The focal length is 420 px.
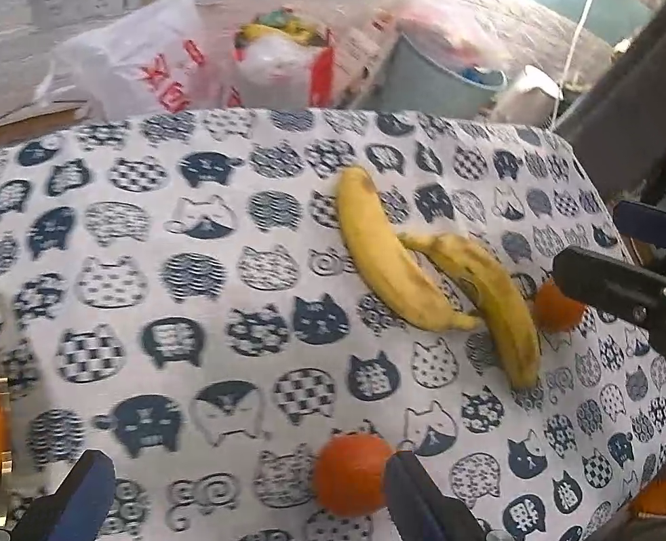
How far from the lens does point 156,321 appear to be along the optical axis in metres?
0.227

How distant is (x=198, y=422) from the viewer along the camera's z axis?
8.23 inches

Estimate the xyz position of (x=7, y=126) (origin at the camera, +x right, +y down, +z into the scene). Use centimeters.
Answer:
(-67.2, -35.8, 66.5)

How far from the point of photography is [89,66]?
20.91 inches

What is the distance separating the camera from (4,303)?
20.3cm

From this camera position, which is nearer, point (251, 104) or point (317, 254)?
point (317, 254)

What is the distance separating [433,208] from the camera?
14.21 inches

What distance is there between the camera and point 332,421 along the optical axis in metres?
0.246

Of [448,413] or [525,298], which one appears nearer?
[448,413]

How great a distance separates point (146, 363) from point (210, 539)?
105 mm

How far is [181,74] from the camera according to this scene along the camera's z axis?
63.3cm

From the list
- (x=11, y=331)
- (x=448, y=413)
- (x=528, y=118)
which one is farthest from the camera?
(x=528, y=118)

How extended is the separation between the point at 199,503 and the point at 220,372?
77mm

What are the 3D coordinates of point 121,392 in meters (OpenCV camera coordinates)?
(-0.112, 0.064, 0.194)

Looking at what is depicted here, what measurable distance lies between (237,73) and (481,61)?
1.518ft

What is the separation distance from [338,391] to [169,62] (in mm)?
611

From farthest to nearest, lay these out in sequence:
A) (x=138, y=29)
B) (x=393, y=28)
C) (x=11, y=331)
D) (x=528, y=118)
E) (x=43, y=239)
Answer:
(x=528, y=118)
(x=393, y=28)
(x=138, y=29)
(x=43, y=239)
(x=11, y=331)

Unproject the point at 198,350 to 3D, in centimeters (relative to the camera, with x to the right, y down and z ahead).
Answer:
(-7.8, 4.6, 23.1)

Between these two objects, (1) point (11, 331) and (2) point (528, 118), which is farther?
(2) point (528, 118)

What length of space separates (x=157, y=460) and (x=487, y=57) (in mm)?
840

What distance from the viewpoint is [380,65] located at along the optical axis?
0.778m

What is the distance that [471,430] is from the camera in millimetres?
271

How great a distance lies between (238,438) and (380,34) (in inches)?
31.42
